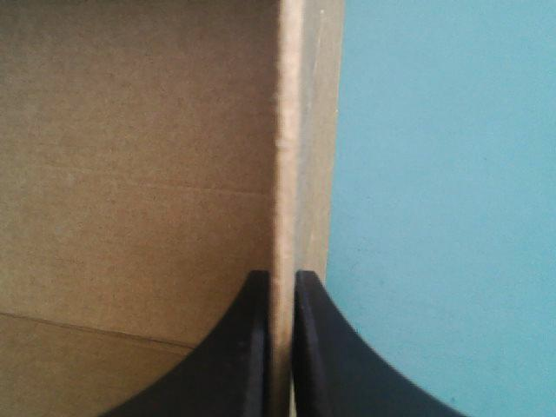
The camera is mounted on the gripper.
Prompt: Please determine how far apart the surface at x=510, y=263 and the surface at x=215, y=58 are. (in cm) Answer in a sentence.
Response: Between the surface at x=510, y=263 and the surface at x=215, y=58, the distance is 25.5 centimeters.

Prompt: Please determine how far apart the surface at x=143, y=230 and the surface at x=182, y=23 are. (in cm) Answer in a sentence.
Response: Between the surface at x=143, y=230 and the surface at x=182, y=23, the distance is 9.0 centimeters.

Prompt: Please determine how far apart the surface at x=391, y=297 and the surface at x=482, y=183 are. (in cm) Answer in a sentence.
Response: Between the surface at x=391, y=297 and the surface at x=482, y=183, the distance is 10.8 centimeters.

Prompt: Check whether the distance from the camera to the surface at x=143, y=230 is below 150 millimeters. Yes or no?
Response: no

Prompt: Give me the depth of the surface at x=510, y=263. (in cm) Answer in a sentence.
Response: The distance from the camera to the surface at x=510, y=263 is 30.9 centimeters.

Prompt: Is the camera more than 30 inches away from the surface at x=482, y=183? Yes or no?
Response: no

